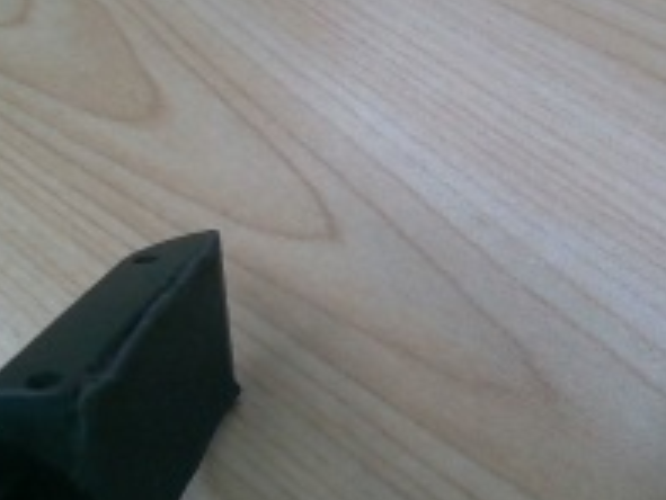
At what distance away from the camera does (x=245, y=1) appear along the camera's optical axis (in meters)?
0.139

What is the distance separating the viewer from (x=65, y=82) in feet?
0.444

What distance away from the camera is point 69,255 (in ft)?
0.392

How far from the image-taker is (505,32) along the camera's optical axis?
128 mm

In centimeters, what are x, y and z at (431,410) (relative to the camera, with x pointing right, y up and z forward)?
(1.4, -2.2, 10.0)

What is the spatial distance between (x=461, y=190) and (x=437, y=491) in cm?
4.5

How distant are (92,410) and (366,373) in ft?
0.157

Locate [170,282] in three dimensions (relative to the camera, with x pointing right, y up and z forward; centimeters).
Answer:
(-1.6, -0.3, 7.8)

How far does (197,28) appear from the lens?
138 millimetres

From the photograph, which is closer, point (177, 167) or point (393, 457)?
point (393, 457)

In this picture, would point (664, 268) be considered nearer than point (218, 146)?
Yes

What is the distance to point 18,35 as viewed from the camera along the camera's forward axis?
142 millimetres

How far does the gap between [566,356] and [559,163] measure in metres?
0.032

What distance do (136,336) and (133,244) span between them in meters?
0.052

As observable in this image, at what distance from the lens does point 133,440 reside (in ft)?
0.226

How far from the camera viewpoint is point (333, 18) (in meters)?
0.135

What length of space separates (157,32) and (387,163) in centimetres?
5.2

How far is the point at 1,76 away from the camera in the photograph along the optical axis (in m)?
0.138

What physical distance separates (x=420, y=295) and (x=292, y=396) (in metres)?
0.023

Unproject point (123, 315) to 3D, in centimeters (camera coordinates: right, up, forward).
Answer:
(-1.9, -0.6, 7.2)
